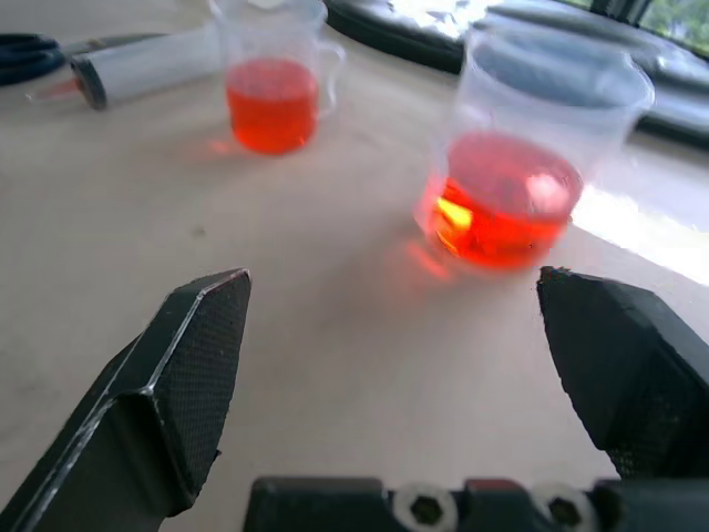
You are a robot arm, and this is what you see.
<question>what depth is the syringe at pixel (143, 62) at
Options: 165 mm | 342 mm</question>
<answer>342 mm</answer>
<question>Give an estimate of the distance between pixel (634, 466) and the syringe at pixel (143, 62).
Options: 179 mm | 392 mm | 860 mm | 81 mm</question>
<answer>392 mm</answer>
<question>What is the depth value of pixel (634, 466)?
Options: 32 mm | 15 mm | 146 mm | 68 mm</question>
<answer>68 mm</answer>
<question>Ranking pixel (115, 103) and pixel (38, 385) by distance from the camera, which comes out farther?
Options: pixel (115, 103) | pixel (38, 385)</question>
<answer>pixel (115, 103)</answer>
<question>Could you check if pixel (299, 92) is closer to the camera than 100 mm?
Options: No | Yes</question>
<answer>No</answer>
